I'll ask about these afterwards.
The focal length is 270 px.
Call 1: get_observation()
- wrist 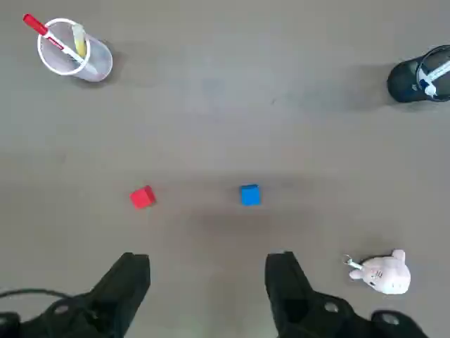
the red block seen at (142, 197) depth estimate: 55.6 centimetres
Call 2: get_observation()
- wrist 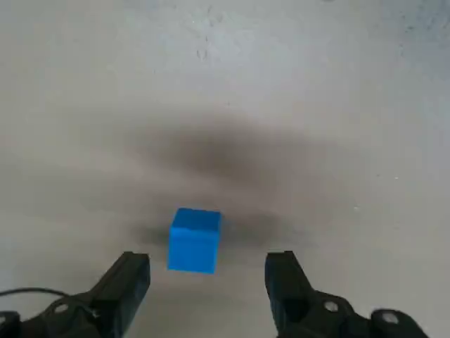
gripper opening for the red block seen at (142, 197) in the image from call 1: 4.8 centimetres
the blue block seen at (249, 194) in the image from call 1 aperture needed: 4.1 centimetres
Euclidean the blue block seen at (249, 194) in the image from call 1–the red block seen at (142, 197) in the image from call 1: 22.0 centimetres
